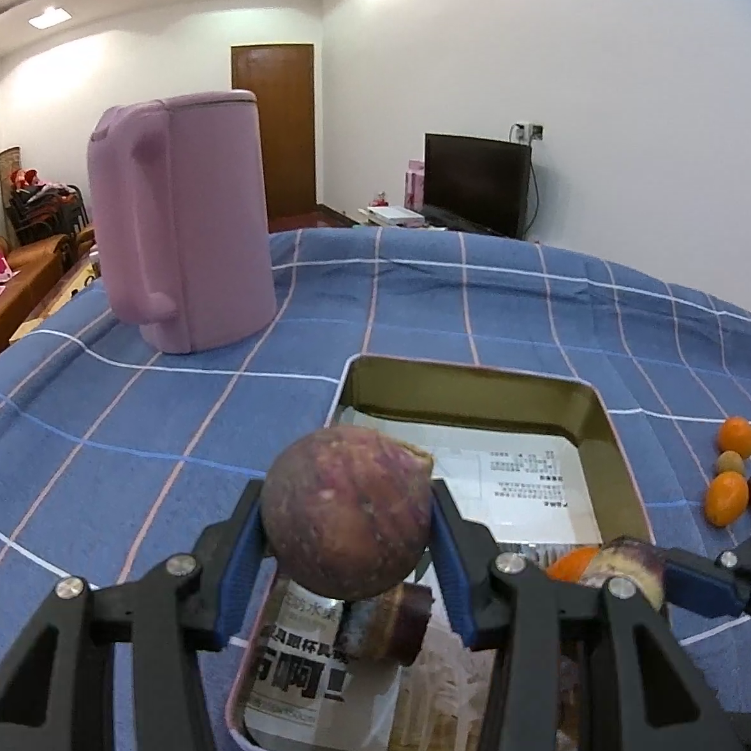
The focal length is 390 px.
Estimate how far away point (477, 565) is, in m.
0.08
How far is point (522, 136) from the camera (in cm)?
133.0
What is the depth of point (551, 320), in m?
0.35
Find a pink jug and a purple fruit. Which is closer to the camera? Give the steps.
Pink jug: pixel (174, 169), depth ~ 22.7 cm
Purple fruit: pixel (348, 495), depth ~ 8.8 cm
Comparison: 8.8 < 22.7
Answer: purple fruit
